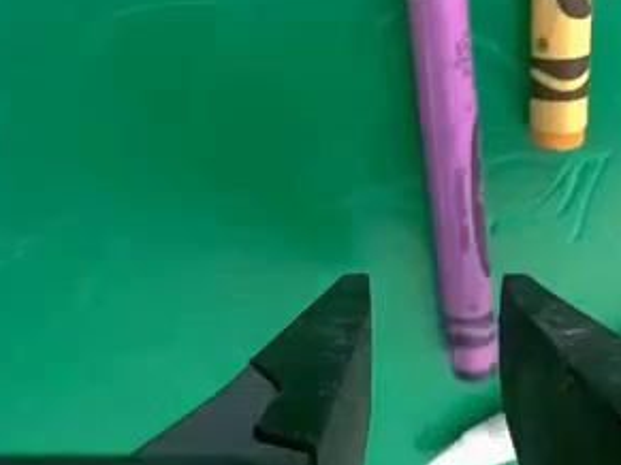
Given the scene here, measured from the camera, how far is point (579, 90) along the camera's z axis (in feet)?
0.334

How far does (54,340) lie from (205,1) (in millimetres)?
68

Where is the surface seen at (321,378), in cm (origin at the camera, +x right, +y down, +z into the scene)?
(0.1, 1.5, 7.2)

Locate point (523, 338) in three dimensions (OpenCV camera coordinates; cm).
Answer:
(2.8, 1.4, 8.9)

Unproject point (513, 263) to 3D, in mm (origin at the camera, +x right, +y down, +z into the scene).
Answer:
(37, 6, 124)

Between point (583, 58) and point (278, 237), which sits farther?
point (278, 237)

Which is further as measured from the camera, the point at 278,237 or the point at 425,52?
the point at 278,237

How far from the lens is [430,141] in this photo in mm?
106

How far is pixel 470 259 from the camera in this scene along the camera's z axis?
113 millimetres

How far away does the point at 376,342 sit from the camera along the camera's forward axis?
0.425 feet

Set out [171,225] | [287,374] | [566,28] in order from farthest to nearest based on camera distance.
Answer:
[171,225] → [566,28] → [287,374]

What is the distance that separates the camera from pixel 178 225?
120 mm

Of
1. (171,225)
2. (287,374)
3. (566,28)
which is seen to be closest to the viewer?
(287,374)

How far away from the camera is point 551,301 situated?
93 mm

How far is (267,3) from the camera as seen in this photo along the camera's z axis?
10.4 centimetres

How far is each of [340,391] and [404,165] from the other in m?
0.053

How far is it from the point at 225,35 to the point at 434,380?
0.247 feet

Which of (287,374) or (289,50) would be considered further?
(289,50)

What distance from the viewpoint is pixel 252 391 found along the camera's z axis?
70mm

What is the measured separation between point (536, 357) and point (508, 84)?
46mm

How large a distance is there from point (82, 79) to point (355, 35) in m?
0.042

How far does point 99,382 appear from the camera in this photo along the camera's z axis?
13.5 centimetres

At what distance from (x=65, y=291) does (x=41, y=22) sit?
0.154 ft
